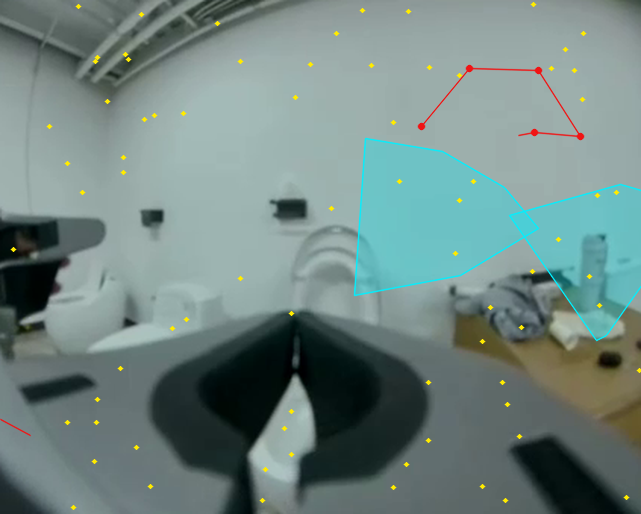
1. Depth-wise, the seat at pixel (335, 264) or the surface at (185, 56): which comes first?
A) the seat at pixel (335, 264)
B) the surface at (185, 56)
A
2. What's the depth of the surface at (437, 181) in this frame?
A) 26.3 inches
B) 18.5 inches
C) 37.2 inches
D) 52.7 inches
C
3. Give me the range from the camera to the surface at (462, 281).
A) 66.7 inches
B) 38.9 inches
B
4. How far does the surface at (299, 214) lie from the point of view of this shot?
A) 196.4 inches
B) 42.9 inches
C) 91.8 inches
B
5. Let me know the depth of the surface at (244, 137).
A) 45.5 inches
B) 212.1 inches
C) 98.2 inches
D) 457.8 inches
A
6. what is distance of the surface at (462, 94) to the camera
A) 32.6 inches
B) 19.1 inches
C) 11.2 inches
A
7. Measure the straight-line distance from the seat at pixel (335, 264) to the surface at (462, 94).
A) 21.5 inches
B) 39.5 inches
B
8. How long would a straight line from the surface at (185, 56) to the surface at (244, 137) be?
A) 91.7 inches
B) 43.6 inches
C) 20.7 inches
B
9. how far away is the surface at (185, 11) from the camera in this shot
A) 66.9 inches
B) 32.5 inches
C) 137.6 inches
B
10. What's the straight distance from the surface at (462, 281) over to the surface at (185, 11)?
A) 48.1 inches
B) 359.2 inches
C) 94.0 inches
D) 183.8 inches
C
